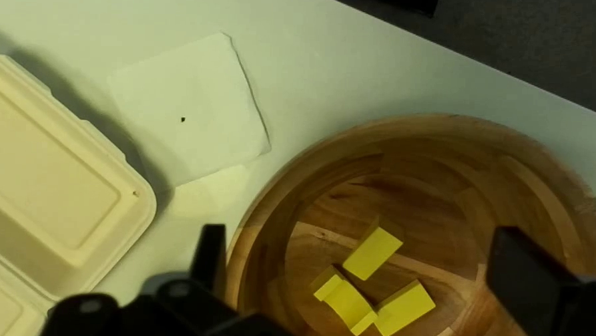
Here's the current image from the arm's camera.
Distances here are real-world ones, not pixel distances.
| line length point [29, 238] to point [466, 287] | 437 mm |
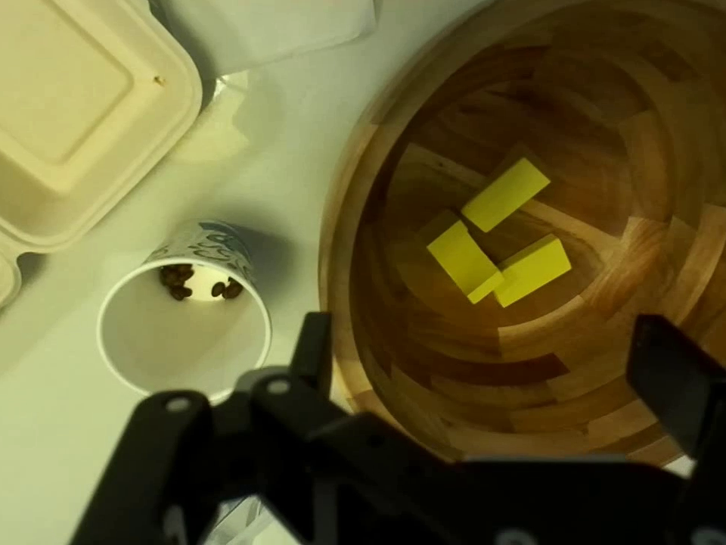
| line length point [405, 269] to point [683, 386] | 273 mm |
